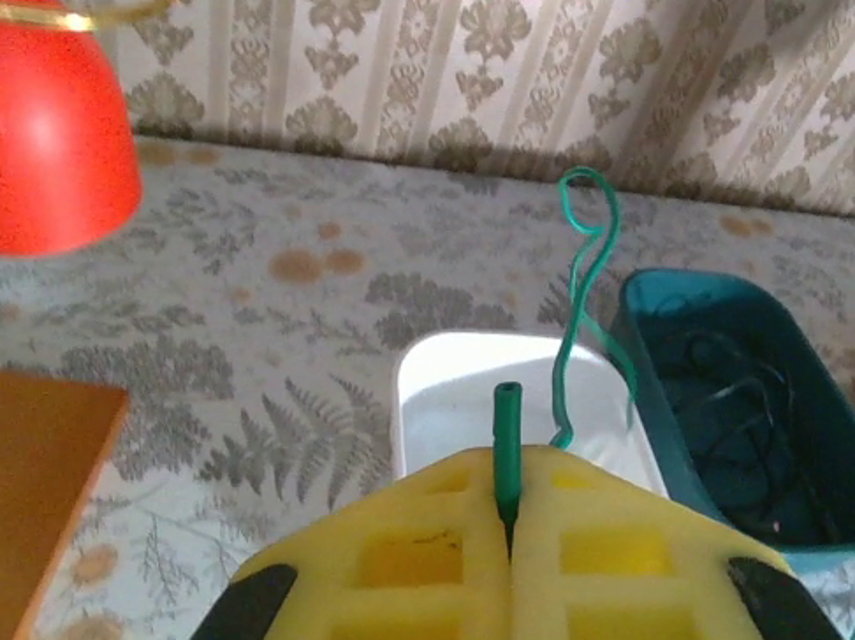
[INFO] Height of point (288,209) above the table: 0.000 metres
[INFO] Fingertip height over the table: 0.324 metres
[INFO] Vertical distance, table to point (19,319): 0.000 metres
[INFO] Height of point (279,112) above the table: 0.033 metres
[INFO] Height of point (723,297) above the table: 0.046 metres
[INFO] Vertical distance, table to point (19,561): 0.017 metres
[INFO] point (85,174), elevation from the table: 0.201 metres
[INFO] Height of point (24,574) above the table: 0.018 metres
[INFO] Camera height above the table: 0.406 metres
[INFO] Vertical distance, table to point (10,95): 0.239 metres
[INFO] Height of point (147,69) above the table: 0.059 metres
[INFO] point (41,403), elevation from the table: 0.017 metres
